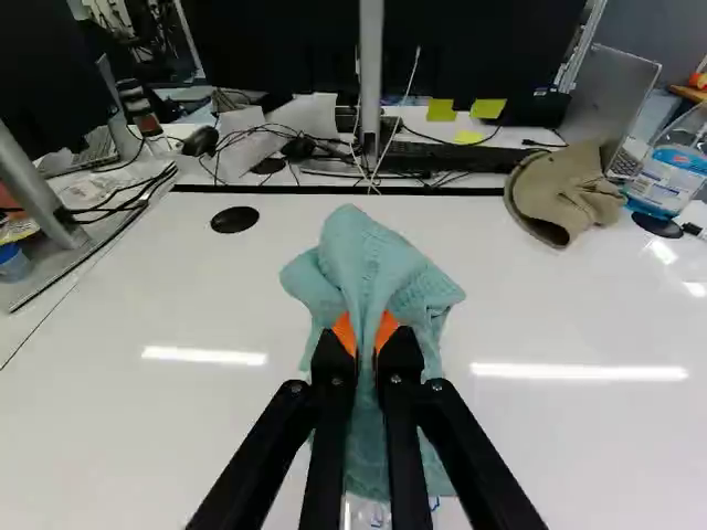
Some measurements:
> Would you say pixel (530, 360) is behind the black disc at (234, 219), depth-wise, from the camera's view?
no
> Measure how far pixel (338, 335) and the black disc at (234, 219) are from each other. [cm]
42.3 cm
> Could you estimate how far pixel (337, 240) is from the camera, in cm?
19.3 cm
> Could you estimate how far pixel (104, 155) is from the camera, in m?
0.741 m
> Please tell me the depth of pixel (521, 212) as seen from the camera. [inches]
19.2 in
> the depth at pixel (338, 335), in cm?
14.9 cm
